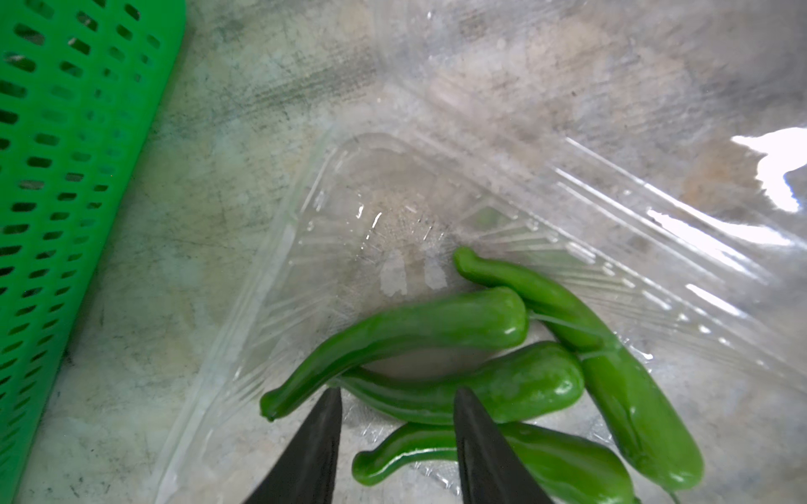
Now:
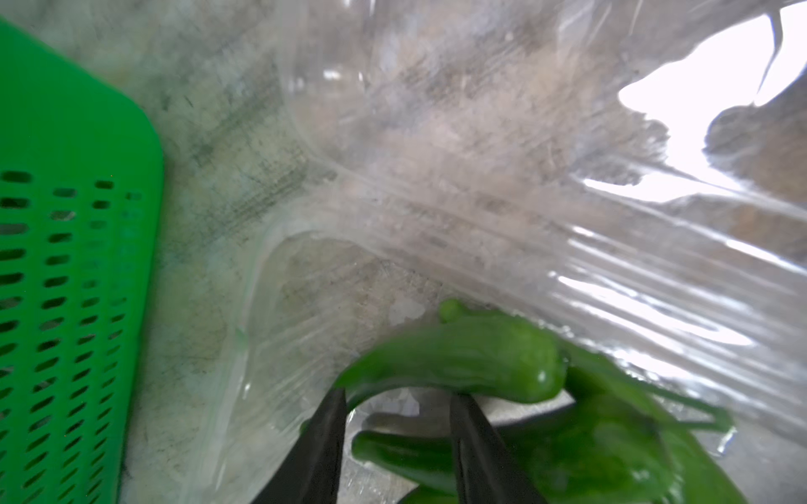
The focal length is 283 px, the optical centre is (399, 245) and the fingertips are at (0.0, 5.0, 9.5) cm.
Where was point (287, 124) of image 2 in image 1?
[330, 21]
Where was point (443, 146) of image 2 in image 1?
[475, 80]
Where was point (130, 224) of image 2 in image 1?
[144, 70]
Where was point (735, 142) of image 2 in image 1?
[695, 129]
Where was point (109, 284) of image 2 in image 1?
[110, 127]
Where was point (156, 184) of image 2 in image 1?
[175, 43]
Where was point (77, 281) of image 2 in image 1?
[81, 106]
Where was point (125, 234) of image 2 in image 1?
[137, 79]
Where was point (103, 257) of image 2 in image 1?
[112, 92]
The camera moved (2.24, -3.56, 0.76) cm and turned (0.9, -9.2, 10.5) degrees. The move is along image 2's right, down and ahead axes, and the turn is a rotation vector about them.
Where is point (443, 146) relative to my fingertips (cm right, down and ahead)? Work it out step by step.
Match in image 1: (475, 80)
Lens distortion: small
Without the rotation = (475, 80) rotated by (-0.9, 9.2, -10.5) degrees = (492, 62)
Disparity in y = 62 - 146 = -84 px
Pixels from centre = 62 - 245 = -183 px
Depth = (focal length * move down - pixels from centre * move ahead) / disparity = (283 * (-3.56) - (-183) * 0.76) / (-84) = (-1007.48 - (-139.08)) / (-84) = -868.4 / (-84) = 10.3 cm
Right of the camera ≈ 1.6 cm
Down from the camera ≈ -3.4 cm
Offset = (right, down, depth) - fingertips = (1.6, -3.4, 10.3) - (0.0, 5.0, 9.5) = (1.6, -8.4, 0.8) cm
Between the fingers? no
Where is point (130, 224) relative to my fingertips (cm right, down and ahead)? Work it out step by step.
Match in image 1: (144, 70)
Lens distortion: small, but non-square pixels can throw off triangulation
Depth by eye ≈ 12.2 cm
Right of the camera = (x - centre x) * depth / focal length = (130 - 399) * 12.2 / 283 = -11.6 cm
Down from the camera = (y - centre y) * depth / focal length = (224 - 245) * 12.2 / 283 = -0.9 cm
Offset = (right, down, depth) - fingertips = (-11.6, -0.9, 12.2) - (0.0, 5.0, 9.5) = (-11.6, -5.9, 2.7) cm
Between the fingers? no
